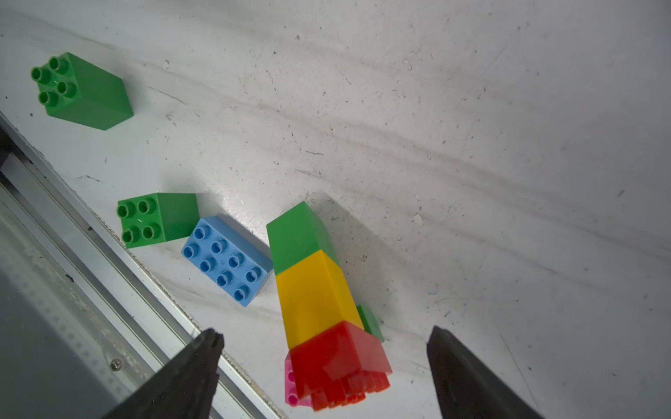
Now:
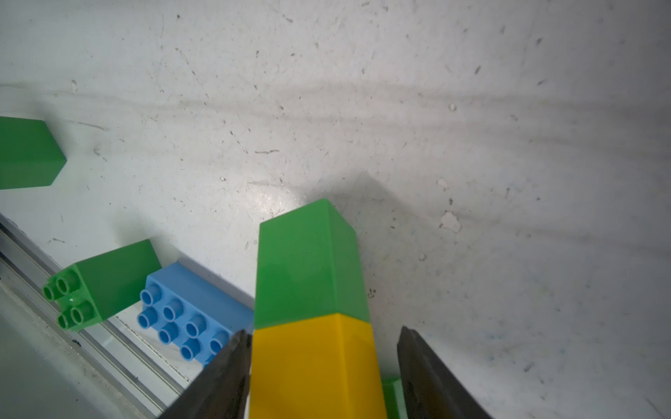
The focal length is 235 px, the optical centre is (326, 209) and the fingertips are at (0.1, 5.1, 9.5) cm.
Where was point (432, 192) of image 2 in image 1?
[411, 201]
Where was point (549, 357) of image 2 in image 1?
[457, 307]
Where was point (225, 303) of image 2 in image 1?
[255, 251]
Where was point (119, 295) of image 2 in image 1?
[169, 229]
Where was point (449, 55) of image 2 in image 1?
[431, 131]
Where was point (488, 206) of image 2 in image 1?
[439, 215]
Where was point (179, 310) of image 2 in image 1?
[224, 247]
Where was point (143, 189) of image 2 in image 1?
[204, 154]
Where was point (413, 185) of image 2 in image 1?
[401, 194]
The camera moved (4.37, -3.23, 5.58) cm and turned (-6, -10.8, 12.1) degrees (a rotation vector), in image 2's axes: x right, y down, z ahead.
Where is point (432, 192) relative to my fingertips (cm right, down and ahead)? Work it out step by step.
Same point in image 1: (411, 201)
Lens distortion: small
With the camera's turn undone = (411, 201) rotated by (6, 10.8, -12.1) degrees = (460, 150)
Shift in y = 150 − 192 = -42 px
Pixels from centre = 150 − 209 = -59 px
Depth = (focal length × move down − pixels from centre × move ahead) ÷ shift = (235 × (-3.23) − (-59) × 5.58) ÷ (-42) = (-759.05 − (-329.22)) ÷ (-42) = -429.83 ÷ (-42) = 10.2 cm
Right of the camera = (x − centre x) × depth ÷ focal length = (432 − 326) × 10.2 ÷ 235 = 4.6 cm
Down from the camera = (y − centre y) × depth ÷ focal length = (192 − 209) × 10.2 ÷ 235 = -0.7 cm
From the fingertips = (right, down, depth) − fingertips = (4.6, -0.7, 10.2) − (0.1, 5.1, 9.5) = (4.5, -5.8, 0.7) cm
Would closing now pinch that exact spot? no
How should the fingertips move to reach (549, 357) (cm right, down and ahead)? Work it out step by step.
Same point in image 1: (457, 307)
Lens distortion: small
With the camera's turn undone = (457, 307) rotated by (6, 10.8, -12.1) degrees = (535, 254)
Shift in y = 254 − 357 = -103 px
Pixels from centre = 254 − 209 = 45 px
Depth = (focal length × move down − pixels from centre × move ahead) ÷ shift = (235 × (-3.23) − 45 × 5.58) ÷ (-103) = (-759.05 − 251.1) ÷ (-103) = -1010.15 ÷ (-103) = 9.8 cm
Right of the camera ≈ 9.3 cm
Down from the camera ≈ 5.8 cm
From the fingertips = (right, down, depth) − fingertips = (9.3, 5.8, 9.8) − (0.1, 5.1, 9.5) = (9.2, 0.7, 0.3) cm
Would closing now pinch that exact spot? no
